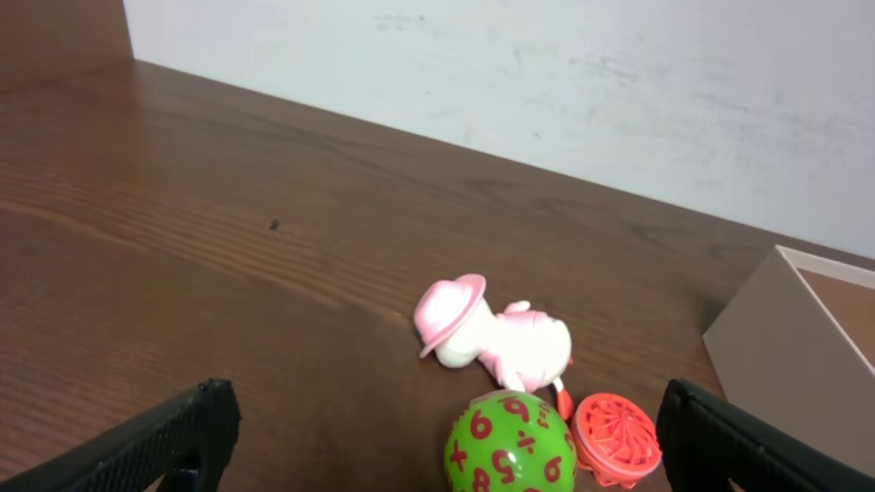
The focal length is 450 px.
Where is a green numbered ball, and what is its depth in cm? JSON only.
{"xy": [509, 453], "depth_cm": 19.8}
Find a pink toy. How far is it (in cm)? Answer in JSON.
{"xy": [517, 340], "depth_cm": 28.7}
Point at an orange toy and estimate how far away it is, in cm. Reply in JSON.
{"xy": [611, 428], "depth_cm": 26.6}
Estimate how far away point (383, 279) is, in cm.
36.5
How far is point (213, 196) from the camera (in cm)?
40.9
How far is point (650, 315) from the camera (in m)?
0.399
